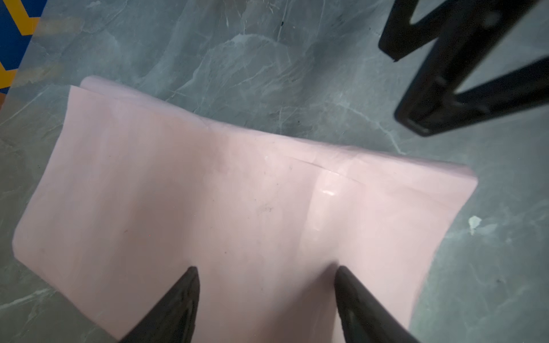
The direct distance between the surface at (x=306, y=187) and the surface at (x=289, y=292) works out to 2.0 in.
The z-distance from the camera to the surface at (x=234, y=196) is 4.2 in.
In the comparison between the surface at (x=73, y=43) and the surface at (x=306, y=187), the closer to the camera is the surface at (x=306, y=187).
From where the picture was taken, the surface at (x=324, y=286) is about 3.8 in away.
